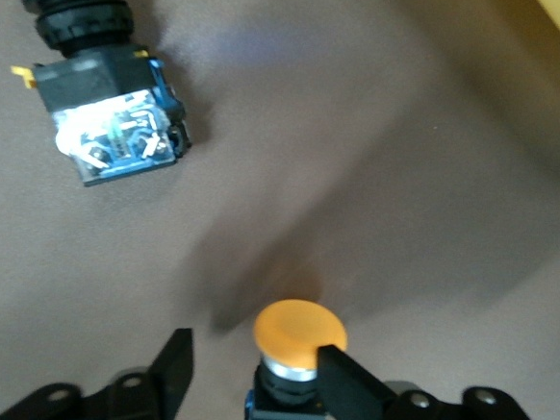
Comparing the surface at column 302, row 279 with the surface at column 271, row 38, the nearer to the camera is the surface at column 271, row 38.
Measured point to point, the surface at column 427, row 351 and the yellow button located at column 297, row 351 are 8.0 centimeters apart.
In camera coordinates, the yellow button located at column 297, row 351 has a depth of 13.9 centimeters.
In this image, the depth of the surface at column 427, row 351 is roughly 18.1 centimeters.
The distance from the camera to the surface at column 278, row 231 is 16.0 centimeters.
